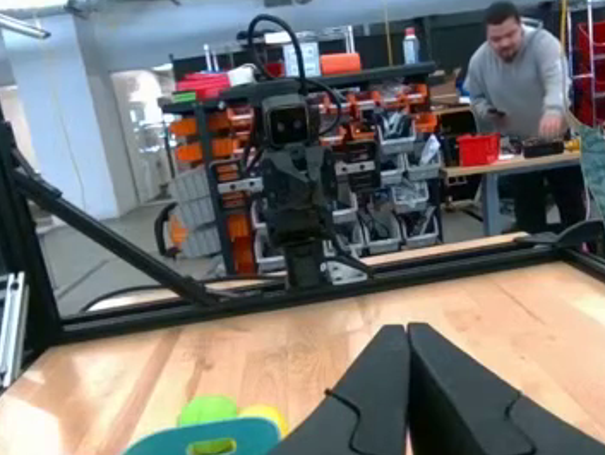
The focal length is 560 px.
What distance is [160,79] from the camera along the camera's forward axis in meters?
5.516

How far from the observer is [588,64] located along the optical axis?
4.520m

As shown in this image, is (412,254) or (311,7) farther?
(311,7)

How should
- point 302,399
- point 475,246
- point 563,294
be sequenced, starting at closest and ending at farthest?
point 302,399, point 563,294, point 475,246

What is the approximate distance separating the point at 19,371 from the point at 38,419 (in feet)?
0.547

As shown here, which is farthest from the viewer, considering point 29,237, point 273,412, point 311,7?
point 311,7

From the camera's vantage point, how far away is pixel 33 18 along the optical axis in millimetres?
5322

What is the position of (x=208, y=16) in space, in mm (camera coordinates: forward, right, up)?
(5390, -875, 1995)

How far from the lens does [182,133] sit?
10.362 feet

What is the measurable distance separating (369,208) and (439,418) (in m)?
2.716

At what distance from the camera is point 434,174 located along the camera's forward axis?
2663 millimetres

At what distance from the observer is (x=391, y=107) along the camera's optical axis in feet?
8.710

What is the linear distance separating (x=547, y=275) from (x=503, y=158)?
2275 mm

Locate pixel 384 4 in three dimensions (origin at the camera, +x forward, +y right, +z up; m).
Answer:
(5.114, 0.773, 2.055)

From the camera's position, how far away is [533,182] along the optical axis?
116.84 inches

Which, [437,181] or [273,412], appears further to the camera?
[437,181]

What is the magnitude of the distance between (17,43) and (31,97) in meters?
0.478

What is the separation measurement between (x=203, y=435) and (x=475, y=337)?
0.331 m

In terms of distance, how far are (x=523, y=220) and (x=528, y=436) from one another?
126.54 inches

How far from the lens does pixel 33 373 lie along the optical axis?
696mm

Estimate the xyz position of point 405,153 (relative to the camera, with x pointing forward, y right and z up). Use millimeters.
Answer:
(2664, 506, 357)

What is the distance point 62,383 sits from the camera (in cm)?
65.2

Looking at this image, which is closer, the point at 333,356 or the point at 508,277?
the point at 333,356
